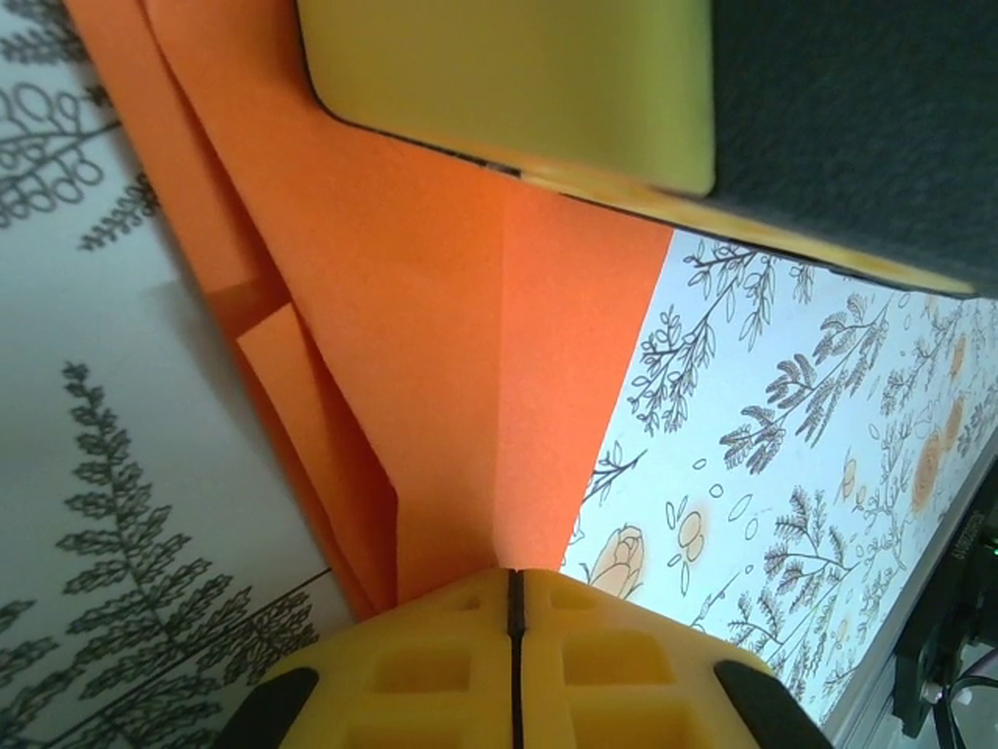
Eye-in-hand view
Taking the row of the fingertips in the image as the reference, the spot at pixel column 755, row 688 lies below it.
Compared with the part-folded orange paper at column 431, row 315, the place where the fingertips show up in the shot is lower.
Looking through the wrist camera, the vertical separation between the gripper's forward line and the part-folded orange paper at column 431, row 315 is 4.5cm up.
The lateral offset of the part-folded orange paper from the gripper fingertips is 1.1cm left.
